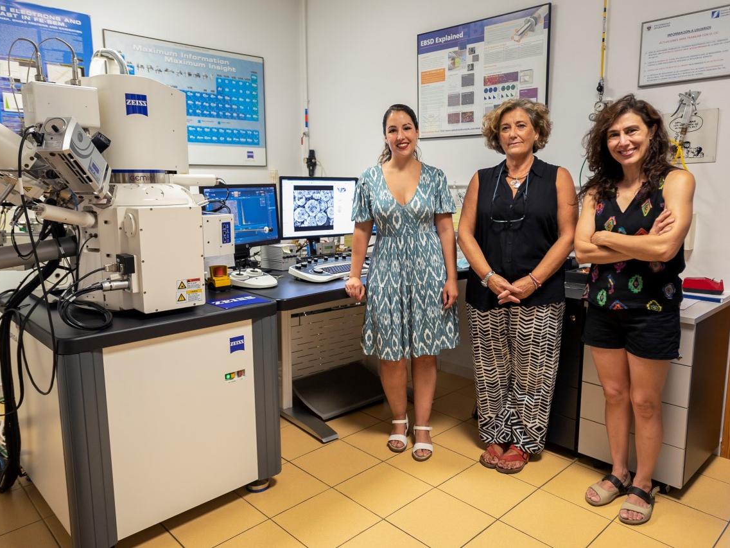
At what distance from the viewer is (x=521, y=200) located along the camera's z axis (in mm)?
2090

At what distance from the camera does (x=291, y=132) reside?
404 centimetres

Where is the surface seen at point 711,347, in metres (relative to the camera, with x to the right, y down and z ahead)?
(1.36, 0.29, 2.08)

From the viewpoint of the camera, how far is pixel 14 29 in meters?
2.80

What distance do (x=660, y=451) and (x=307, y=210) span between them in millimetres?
1914

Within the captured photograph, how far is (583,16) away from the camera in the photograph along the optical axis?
8.22ft

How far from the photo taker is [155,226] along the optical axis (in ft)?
5.50

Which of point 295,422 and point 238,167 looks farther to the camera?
point 238,167

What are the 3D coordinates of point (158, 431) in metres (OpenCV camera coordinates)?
(-0.66, 0.51, 1.76)

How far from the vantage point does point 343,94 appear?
3758mm

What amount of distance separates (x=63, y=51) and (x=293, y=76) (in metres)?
1.54

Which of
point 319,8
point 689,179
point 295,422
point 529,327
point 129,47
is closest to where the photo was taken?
point 689,179

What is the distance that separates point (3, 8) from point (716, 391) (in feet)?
12.4

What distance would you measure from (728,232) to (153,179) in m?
2.25

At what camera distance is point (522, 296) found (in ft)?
6.77

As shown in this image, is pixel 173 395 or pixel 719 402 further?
pixel 719 402

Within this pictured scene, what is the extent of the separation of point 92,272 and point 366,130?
2331 mm

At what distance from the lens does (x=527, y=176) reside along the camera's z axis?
212 centimetres

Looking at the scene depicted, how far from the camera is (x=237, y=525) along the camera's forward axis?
74.8 inches

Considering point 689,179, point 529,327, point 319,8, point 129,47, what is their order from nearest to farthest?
point 689,179
point 529,327
point 129,47
point 319,8

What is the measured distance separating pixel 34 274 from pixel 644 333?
6.92 feet

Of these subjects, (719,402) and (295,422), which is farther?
(295,422)

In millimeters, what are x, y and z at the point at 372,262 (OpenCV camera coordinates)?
(31, -50, 2320)
